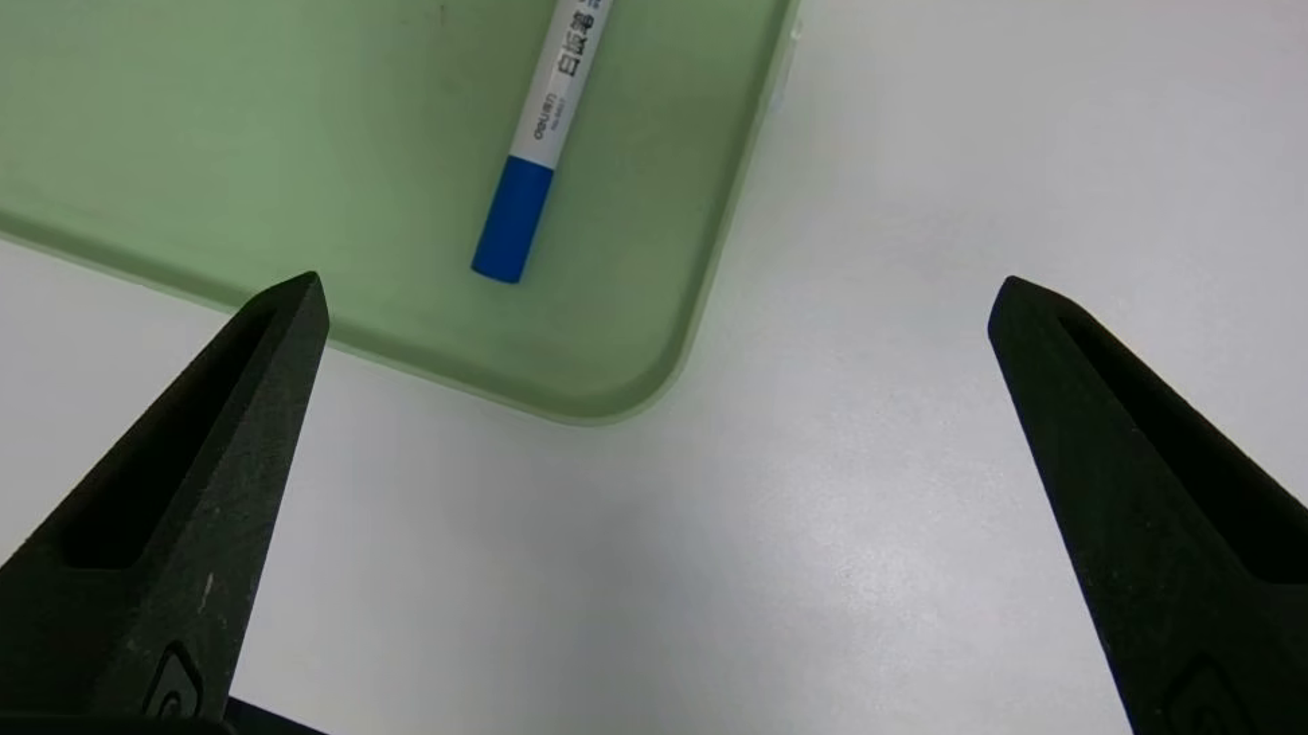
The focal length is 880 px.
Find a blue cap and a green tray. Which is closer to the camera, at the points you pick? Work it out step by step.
Blue cap: pixel (522, 188), depth ≈ 27.0 cm
Green tray: pixel (163, 61), depth ≈ 30.0 cm
Depths: 27.0 < 30.0
Closer: blue cap
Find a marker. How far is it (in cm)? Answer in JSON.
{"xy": [557, 71], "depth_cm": 26.4}
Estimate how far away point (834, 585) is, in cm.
28.2
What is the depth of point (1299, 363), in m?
0.255
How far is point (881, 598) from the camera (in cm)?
28.0
